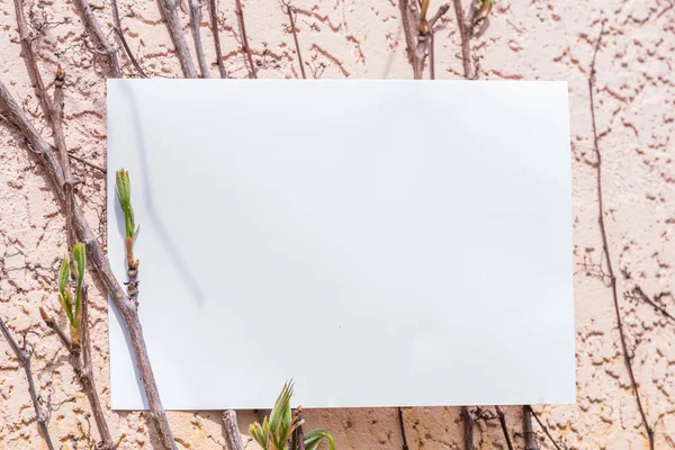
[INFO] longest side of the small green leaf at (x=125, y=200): 4.4 cm.
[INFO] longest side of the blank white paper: 29.4 cm.
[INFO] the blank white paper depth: 55.8 cm.
